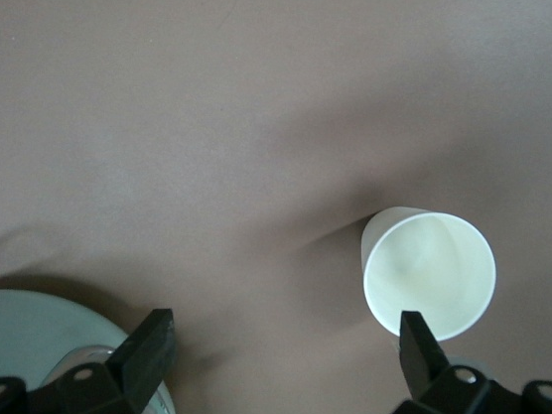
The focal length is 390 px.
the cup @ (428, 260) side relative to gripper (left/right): right
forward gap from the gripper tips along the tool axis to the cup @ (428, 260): 12.8 centimeters
